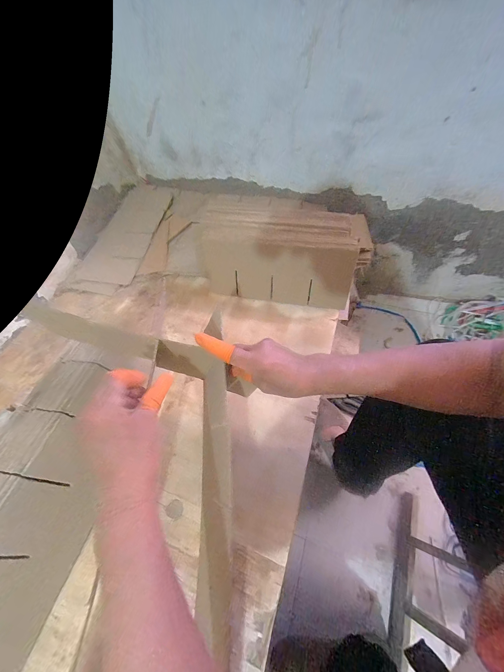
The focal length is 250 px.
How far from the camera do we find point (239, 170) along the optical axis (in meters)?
0.769

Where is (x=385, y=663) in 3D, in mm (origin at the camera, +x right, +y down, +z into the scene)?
(239, 586, 444)

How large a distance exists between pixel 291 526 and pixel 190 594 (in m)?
0.163

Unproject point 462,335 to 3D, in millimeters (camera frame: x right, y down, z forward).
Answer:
(713, -2, 841)

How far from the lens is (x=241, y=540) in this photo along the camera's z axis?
0.361 metres

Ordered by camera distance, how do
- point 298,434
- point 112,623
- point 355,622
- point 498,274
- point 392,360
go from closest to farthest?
point 112,623 → point 392,360 → point 298,434 → point 355,622 → point 498,274

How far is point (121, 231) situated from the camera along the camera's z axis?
759mm

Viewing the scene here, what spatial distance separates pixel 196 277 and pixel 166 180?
45.2cm

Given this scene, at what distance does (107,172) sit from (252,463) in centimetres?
90.5

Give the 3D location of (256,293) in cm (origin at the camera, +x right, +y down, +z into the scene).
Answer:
(1.1, -10.1, 58.6)

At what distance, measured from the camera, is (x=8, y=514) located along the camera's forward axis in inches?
12.16

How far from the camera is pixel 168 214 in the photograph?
0.771m

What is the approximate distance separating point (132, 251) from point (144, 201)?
210mm

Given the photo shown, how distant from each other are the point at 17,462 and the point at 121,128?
870 millimetres

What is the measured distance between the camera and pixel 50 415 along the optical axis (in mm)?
361

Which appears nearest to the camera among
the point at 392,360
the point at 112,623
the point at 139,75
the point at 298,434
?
the point at 112,623

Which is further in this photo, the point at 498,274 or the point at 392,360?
the point at 498,274

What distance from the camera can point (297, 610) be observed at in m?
0.545

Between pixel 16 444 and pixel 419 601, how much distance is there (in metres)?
0.827

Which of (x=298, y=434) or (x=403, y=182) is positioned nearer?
(x=298, y=434)

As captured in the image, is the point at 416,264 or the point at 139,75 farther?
the point at 416,264

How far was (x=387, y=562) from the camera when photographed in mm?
578

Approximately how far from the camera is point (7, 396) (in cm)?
54.7
